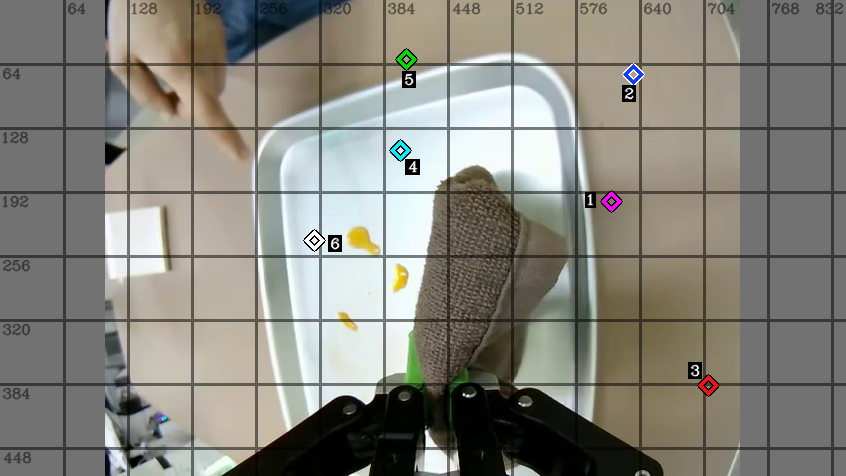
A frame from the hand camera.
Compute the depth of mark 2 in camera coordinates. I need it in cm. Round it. approximately 20 centimeters
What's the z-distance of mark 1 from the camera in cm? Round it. approximately 22 centimeters
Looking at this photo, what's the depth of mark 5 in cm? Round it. approximately 28 centimeters
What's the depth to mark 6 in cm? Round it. approximately 33 centimeters
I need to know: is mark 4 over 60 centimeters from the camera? no
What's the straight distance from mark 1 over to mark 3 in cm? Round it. approximately 16 centimeters
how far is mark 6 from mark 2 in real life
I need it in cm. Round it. approximately 30 centimeters
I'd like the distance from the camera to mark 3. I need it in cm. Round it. approximately 19 centimeters
